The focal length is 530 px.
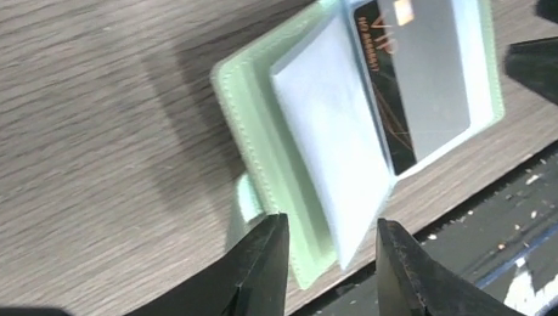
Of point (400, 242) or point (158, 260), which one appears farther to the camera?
point (158, 260)

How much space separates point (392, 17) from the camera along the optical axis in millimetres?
222

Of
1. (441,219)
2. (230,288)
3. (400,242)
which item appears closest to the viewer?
(230,288)

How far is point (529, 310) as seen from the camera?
37.1 cm

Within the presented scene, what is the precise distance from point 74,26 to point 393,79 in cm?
12.9

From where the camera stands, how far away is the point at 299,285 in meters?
0.25

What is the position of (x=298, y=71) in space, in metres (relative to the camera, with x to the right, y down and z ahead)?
(0.008, -0.032, 0.195)

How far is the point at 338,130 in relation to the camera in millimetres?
217

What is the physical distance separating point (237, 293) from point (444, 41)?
0.622ft

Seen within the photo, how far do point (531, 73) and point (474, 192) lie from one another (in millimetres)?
139

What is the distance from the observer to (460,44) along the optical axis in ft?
0.81

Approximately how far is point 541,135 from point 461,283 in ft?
0.88

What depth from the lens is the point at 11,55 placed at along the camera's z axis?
17.3 centimetres

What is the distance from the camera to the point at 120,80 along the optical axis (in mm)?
191

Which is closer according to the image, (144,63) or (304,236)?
(144,63)

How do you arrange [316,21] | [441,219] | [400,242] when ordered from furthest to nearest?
[441,219]
[316,21]
[400,242]

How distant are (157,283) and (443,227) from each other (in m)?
0.17

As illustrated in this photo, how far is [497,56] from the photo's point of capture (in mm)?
276

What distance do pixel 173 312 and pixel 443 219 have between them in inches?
9.59

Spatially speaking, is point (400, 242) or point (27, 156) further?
point (27, 156)

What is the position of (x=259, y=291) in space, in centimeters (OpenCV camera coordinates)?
(-0.3, 2.4, 9.6)

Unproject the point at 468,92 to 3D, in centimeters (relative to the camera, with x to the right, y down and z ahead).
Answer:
(9.7, -3.3, 26.0)

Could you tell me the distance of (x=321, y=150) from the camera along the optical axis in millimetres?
211
